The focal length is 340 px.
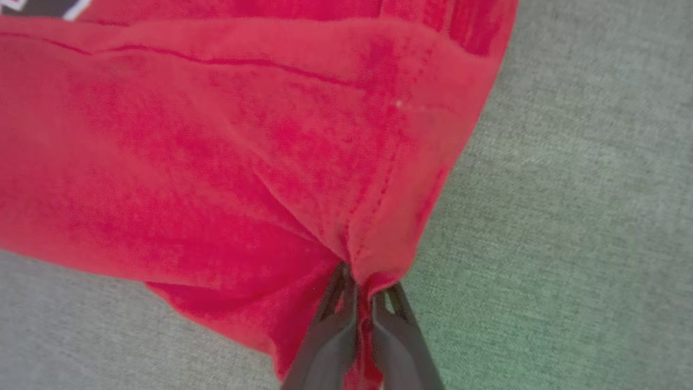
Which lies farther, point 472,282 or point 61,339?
point 61,339

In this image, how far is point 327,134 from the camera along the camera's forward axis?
0.323ft

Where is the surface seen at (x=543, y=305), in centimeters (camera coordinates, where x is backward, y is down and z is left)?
(-9.5, 3.2, -5.8)

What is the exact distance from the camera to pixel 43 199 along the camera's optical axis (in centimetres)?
11.4

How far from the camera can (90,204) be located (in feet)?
0.37

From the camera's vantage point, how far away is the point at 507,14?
91 millimetres

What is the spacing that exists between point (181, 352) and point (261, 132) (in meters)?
0.08

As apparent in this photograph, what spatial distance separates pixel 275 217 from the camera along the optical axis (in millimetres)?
103

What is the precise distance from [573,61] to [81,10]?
151 millimetres

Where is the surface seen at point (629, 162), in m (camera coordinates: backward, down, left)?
(-0.092, -0.009, -0.080)

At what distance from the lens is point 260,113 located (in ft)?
0.33

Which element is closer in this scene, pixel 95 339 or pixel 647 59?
pixel 647 59

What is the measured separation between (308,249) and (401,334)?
0.139ft

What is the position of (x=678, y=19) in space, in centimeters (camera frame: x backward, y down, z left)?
(-9.2, -5.1, -9.6)

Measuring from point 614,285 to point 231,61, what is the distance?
129 mm

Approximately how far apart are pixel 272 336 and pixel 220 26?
0.09m

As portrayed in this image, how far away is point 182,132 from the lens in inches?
4.19

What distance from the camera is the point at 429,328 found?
3.94 inches

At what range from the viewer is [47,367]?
0.12 meters

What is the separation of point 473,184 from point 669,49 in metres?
0.07
